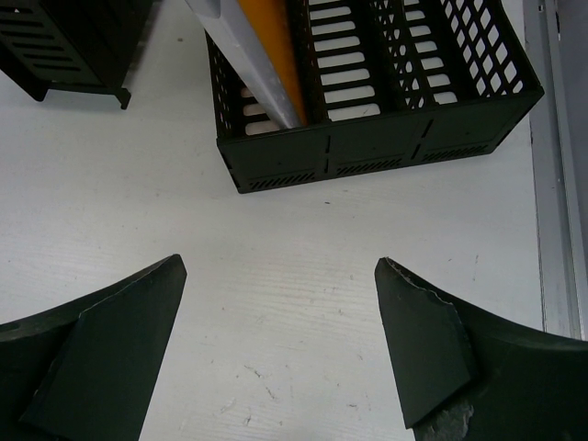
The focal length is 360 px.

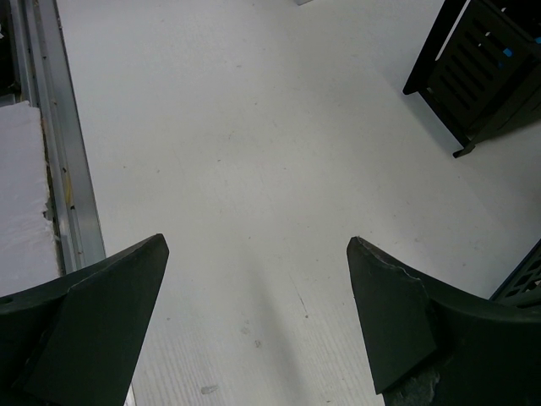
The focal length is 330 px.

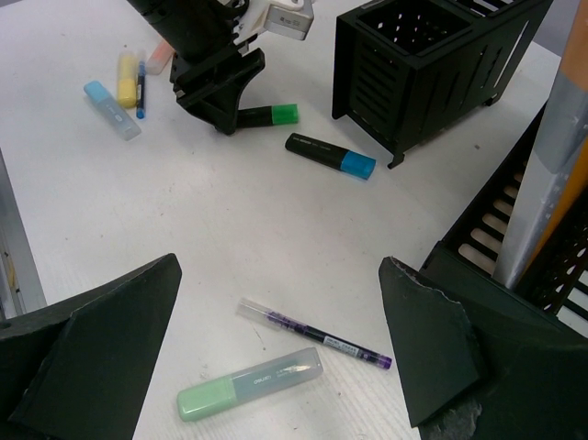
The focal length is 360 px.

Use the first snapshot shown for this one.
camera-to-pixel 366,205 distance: 34 centimetres
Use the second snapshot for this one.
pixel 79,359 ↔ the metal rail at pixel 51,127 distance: 39 centimetres
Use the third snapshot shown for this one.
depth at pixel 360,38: 34 centimetres
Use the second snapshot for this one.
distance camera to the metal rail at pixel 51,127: 39 centimetres
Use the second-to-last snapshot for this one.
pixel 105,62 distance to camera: 43 centimetres
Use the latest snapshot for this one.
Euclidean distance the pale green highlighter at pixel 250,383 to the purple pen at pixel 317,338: 7 centimetres
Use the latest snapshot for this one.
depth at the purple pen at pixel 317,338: 31 centimetres
